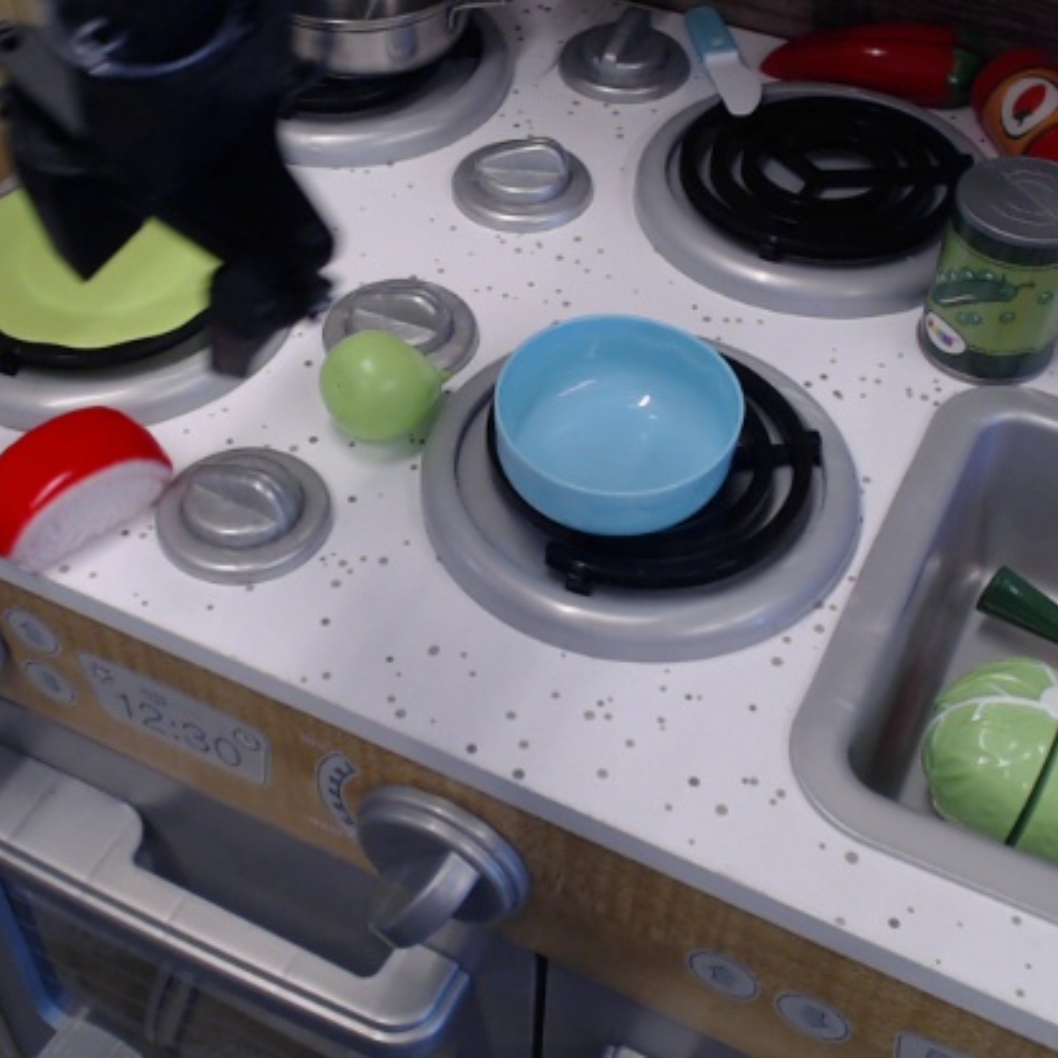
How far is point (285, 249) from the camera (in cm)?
35.3
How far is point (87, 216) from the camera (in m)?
0.410
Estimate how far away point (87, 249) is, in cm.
42.0
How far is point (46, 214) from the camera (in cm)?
39.8
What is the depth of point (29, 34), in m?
0.372
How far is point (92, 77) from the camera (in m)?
0.338
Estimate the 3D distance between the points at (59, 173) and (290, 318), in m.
0.069
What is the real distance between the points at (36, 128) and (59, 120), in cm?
0.6
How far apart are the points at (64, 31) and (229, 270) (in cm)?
7.0
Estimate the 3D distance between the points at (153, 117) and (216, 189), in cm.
2.7
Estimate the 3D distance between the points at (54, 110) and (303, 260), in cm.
7.1
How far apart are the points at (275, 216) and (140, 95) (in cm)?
4.2
